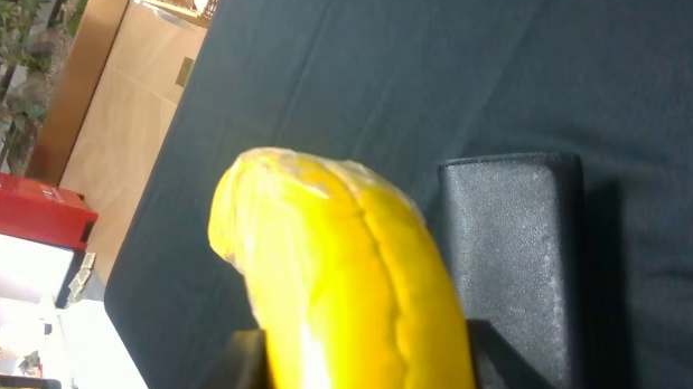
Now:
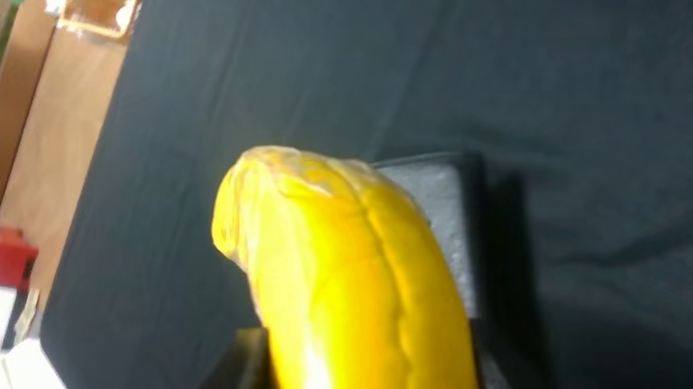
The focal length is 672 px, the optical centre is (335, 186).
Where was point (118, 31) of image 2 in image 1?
[194, 11]
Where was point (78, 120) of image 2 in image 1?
[145, 93]
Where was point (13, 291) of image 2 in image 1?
[71, 252]
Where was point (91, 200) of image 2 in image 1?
[164, 172]
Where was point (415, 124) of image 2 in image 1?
[507, 122]
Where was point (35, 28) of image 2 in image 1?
[110, 2]
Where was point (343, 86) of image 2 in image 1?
[431, 78]
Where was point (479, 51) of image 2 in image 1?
[582, 52]
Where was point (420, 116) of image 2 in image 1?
[512, 114]
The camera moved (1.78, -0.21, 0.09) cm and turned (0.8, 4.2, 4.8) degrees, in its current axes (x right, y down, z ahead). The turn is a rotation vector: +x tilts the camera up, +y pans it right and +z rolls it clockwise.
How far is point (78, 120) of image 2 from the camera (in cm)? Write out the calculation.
In image 1: (145, 93)
Lens distortion: small
Without the rotation = (145, 93) rotated by (-0.8, -4.2, -4.8) degrees = (84, 119)
Disparity in x = 84 - 78 = 6 px, too small to triangulate
Depth by eye ≈ 290.1 cm
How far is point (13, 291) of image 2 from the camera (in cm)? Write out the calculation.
In image 1: (71, 252)
Lens distortion: small
Without the rotation = (71, 252) rotated by (-0.8, -4.2, -4.8) degrees = (19, 288)
Disparity in x = 19 - 13 = 6 px, too small to triangulate
Depth by eye ≈ 277.8 cm
